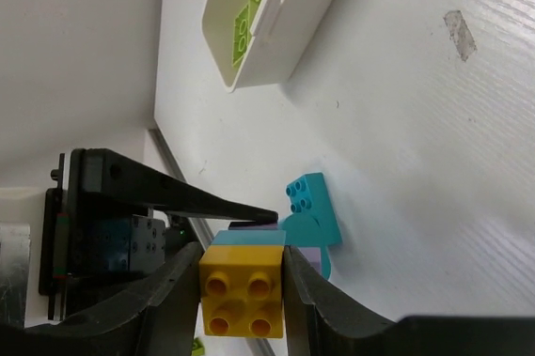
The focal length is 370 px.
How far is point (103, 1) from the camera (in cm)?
60.9
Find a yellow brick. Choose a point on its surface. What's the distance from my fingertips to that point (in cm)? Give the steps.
Where the fingertips would meet: pixel (241, 251), depth ≈ 14.9 cm
Yellow brick: pixel (241, 276), depth ≈ 13.5 cm
Ahead = object depth − fingertip depth = 13.5 − 14.9 = -1.4 cm
Right of the fingertips ≈ 0.0 cm
Down from the fingertips ≈ 0.7 cm
Distance = √(ahead² + right² + down²) = √((-1.4)² + 0.0² + 0.7²) = 1.6 cm
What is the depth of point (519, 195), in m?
0.19
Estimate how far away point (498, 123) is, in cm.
19.4
